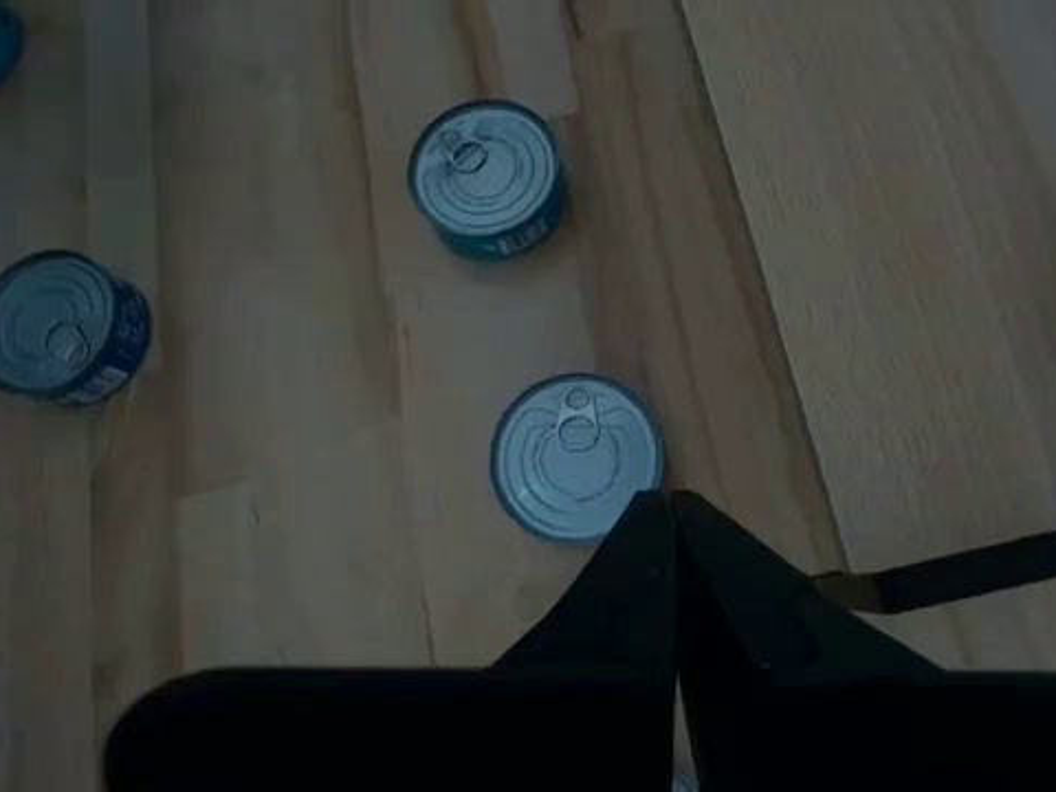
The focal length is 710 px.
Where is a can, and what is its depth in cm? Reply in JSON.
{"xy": [58, 337], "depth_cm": 39.1}
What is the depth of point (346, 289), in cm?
41.9
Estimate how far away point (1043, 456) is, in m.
0.220
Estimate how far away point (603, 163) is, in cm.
42.5
